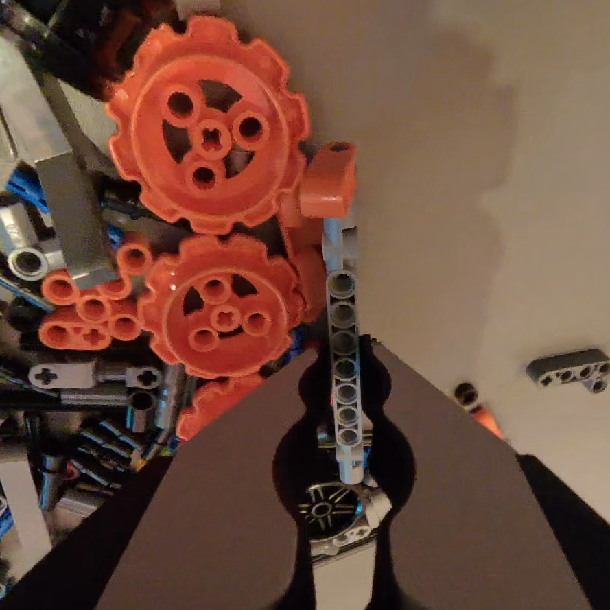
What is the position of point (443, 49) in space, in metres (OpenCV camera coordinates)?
(0.032, -0.056, 0.135)

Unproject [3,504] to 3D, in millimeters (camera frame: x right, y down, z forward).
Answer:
(-86, 59, 158)

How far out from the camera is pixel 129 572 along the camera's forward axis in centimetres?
7.0

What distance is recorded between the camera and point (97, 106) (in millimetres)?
124

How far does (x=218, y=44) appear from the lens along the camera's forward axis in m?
0.118

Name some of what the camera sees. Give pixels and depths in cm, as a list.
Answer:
- small black spoked wheel hub (322,511): 19.4 cm
- light grey perforated plastic beam (345,372): 13.7 cm
- small orange connector block (329,180): 10.7 cm
- short dark grey three-hole beam (571,364): 18.7 cm

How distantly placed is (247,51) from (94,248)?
4.9 centimetres

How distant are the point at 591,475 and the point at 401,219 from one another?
0.166m

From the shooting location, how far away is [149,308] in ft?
0.449

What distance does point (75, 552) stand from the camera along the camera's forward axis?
2.90 inches

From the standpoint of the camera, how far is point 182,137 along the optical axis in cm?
12.9

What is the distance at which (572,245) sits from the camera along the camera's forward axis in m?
0.169

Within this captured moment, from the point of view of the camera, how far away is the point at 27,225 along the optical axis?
0.125 metres
